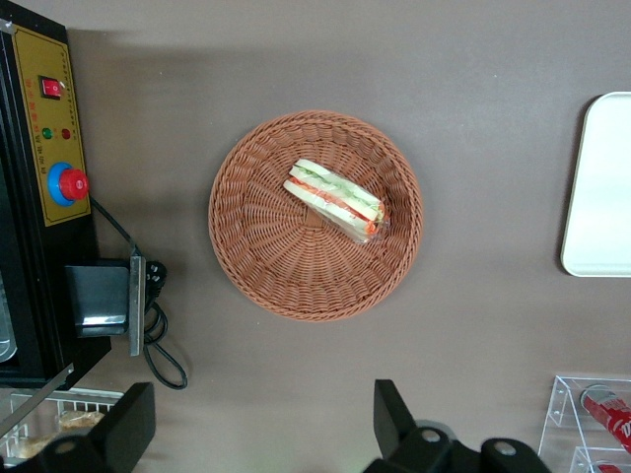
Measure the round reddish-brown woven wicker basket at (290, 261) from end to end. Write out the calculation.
True span ≈ 29.0 cm
Endpoints: (209, 215), (422, 215)
Span in the image = 422 - 209 = 213 px
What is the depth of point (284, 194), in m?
0.55
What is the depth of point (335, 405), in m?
0.65
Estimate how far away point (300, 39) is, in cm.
51.6
